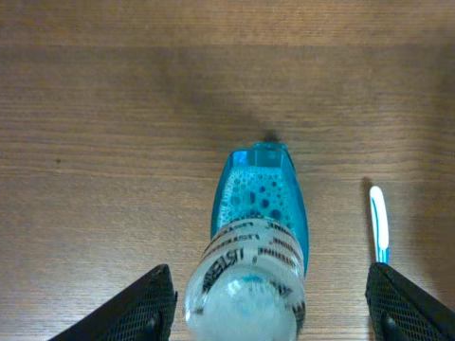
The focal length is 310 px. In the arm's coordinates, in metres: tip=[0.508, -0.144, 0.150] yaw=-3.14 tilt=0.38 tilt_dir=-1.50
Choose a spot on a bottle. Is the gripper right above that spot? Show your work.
Bottle: at (245, 299)
Where the gripper would land: (270, 280)
Gap right in the image ≈ -0.006 m
Gap up in the image ≈ 0.001 m
Image right, in the arm's axes = (cos(yaw), sin(yaw)) = (cos(-3.14), sin(-3.14)) = (-1.000, -0.002)
Image up, in the arm's axes = (-sin(yaw), cos(yaw)) = (0.002, -1.000)
Move = gap right · image right + gap up · image up = -0.006 · (-1.000, -0.002) + 0.001 · (0.002, -1.000) = (0.006, -0.001) m
Target = tip + move = (0.508, -0.144) + (0.006, -0.001) = (0.514, -0.145) m
Length of the move = √(0.006² + (-0.001)²) = 0.006 m
Lined up (within 0.02 m)? 0.006 < 0.02, so yes
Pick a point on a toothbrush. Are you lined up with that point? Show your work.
Toothbrush: at (377, 199)
Where the gripper would land: (270, 280)
Gap right in the image ≈ 0.078 m
Gap up in the image ≈ 0.001 m
Image right, in the arm's axes = (cos(yaw), sin(yaw)) = (cos(-3.14), sin(-3.14)) = (-1.000, -0.002)
Image up, in the arm's axes = (-sin(yaw), cos(yaw)) = (0.002, -1.000)
Move = gap right · image right + gap up · image up = 0.078 · (-1.000, -0.002) + 0.001 · (0.002, -1.000) = (-0.078, -0.001) m
Target = tip + move = (0.508, -0.144) + (-0.078, -0.001) = (0.430, -0.145) m
Length of the move = √((-0.078)² + (-0.001)²) = 0.078 m
Lined up (within 0.02 m)? 0.078 ≥ 0.02, so no
